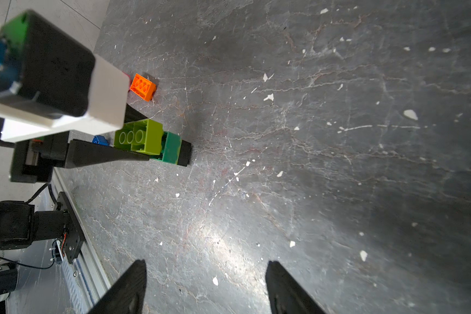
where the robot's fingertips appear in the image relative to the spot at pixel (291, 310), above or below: Above
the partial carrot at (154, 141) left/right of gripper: Left
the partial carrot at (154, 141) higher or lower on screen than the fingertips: Higher
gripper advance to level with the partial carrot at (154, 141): 12.6 centimetres
